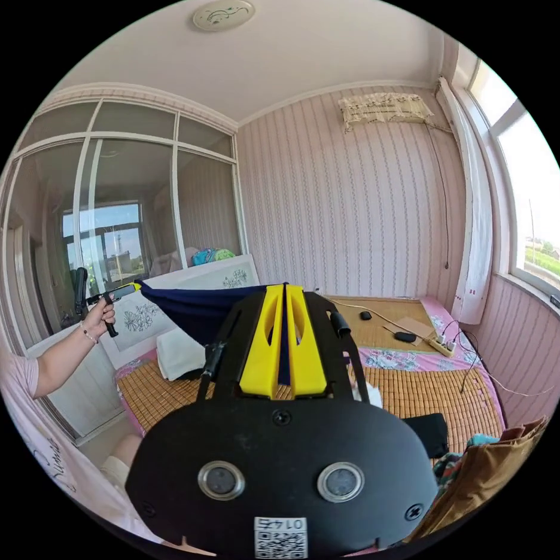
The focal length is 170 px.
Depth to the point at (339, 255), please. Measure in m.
1.729 m
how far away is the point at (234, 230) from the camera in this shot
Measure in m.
2.225 m
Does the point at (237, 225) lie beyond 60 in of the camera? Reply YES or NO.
YES
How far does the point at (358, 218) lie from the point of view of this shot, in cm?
154.1 cm
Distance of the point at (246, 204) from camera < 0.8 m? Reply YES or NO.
NO
